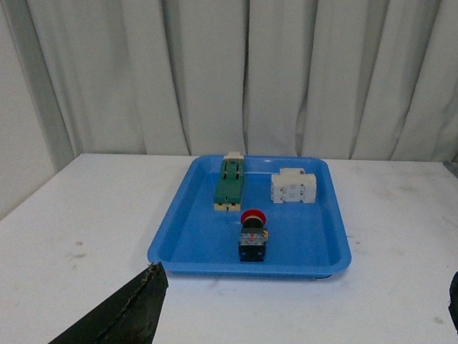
**Question:** Estimate the white terminal block seen at column 293, row 185's real width, not how big it looks in the image. Round it.
**Answer:** ~8 cm

